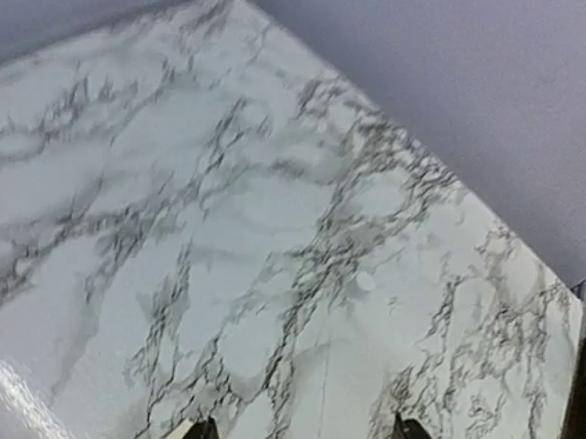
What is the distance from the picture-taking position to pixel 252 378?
13.37 inches

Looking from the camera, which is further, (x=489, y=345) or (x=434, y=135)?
(x=434, y=135)

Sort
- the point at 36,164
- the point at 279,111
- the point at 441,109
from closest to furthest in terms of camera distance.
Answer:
1. the point at 36,164
2. the point at 279,111
3. the point at 441,109

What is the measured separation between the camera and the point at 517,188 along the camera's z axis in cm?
63.6

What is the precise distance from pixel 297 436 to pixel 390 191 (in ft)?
1.00

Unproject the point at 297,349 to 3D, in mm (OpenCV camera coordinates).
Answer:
(4, 106, 370)

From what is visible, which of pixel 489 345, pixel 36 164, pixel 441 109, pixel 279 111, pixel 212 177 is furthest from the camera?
pixel 441 109

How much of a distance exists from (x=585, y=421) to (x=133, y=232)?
54.0 cm

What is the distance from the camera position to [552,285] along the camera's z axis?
577 millimetres

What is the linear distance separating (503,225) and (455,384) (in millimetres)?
273

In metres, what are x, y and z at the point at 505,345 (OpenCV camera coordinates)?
(0.236, 0.143, 0.473)

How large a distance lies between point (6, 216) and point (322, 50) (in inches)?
21.24

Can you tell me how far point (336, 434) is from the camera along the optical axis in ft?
1.12

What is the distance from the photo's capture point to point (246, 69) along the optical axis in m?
0.55

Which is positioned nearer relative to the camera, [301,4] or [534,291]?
[534,291]

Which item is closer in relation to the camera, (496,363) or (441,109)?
(496,363)

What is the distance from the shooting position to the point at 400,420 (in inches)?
14.49

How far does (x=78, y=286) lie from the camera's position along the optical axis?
0.32m

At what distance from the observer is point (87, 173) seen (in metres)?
0.38

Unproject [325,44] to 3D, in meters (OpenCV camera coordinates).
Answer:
(0.050, -0.273, 0.694)

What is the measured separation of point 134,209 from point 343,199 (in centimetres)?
21.7

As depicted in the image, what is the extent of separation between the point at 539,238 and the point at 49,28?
2.392 ft

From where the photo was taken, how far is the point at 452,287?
1.599 ft
